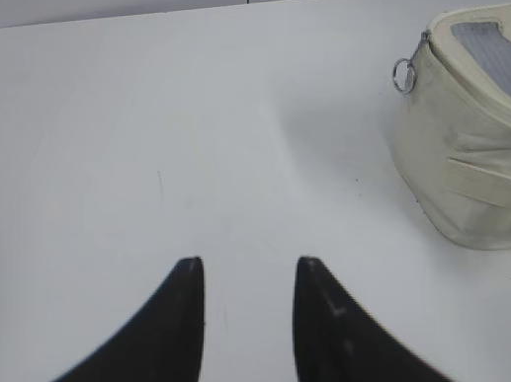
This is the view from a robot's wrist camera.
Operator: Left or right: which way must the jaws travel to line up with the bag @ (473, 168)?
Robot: right
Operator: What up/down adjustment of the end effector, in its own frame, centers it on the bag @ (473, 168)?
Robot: down 0.051 m
